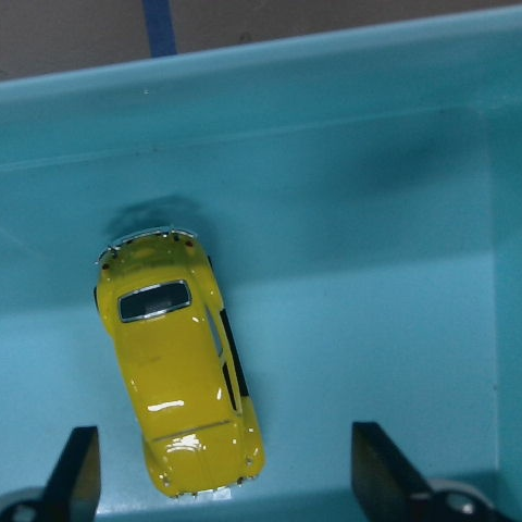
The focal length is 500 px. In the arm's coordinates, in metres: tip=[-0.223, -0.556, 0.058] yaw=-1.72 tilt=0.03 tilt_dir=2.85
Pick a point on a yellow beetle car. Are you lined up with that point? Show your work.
Yellow beetle car: at (174, 374)
Where the gripper would land: (219, 414)
Gap right in the image: about -0.017 m
Gap up in the image: about 0.016 m
Image right, in the arm's axes = (cos(yaw), sin(yaw)) = (cos(-1.72), sin(-1.72)) = (-0.149, -0.989)
Image up, in the arm's axes = (-sin(yaw), cos(yaw)) = (0.989, -0.149)
Move = gap right * image right + gap up * image up = -0.017 * (-0.149, -0.989) + 0.016 * (0.989, -0.149) = (0.018, 0.014) m
New position = tip + move = (-0.223, -0.556) + (0.018, 0.014) = (-0.205, -0.542) m
Distance to move = sqrt(0.018^2 + 0.014^2) = 0.023 m
Lined up (within 0.02 m)? 0.023 >= 0.02, so no
